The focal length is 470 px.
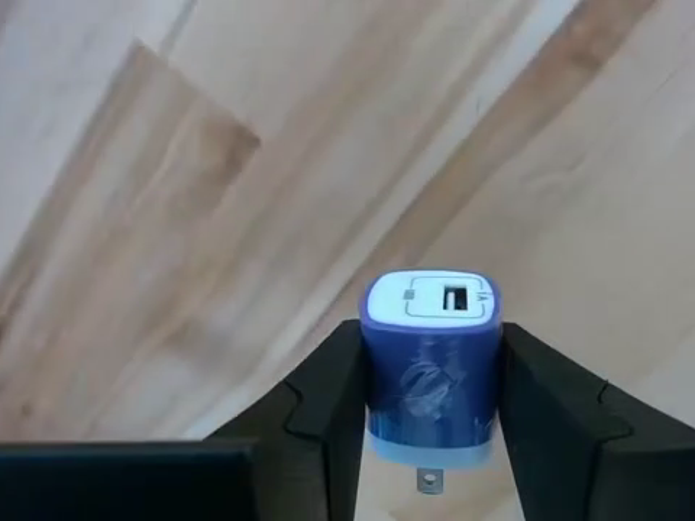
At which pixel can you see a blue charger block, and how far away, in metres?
(430, 361), 0.087 metres

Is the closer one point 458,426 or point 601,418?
point 601,418

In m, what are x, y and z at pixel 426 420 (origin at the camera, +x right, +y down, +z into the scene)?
(0.015, 0.031, 0.090)

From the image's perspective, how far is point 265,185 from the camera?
14.5cm

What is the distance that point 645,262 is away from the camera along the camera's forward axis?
0.466 feet

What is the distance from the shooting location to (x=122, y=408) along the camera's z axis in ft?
0.548

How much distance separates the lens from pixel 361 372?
0.083 m

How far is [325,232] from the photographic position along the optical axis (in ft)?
0.483

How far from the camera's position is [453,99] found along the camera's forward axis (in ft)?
0.443

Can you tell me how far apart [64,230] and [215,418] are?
0.079 metres

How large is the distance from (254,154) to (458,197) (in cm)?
6.3

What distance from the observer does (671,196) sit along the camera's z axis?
0.137 m

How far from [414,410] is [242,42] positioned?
0.111 meters

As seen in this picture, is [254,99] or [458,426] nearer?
[458,426]

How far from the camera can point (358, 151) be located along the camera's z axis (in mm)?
141

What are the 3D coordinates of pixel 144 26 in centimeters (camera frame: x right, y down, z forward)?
(-5.7, -6.6, 13.7)

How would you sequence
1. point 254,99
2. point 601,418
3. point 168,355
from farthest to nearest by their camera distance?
point 168,355, point 254,99, point 601,418

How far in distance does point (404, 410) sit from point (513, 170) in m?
0.084
